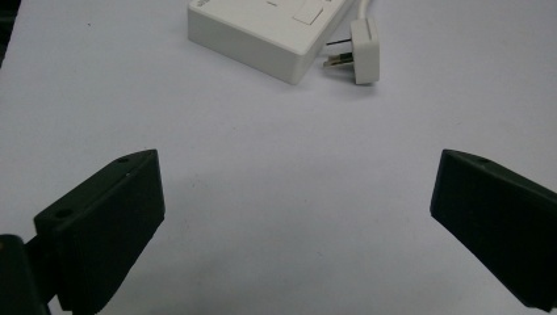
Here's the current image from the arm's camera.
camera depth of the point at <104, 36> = 0.190 m
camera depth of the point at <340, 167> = 0.159 m
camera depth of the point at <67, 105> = 0.152 m
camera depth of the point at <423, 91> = 0.213 m
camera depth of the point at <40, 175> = 0.128 m
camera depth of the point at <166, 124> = 0.156 m
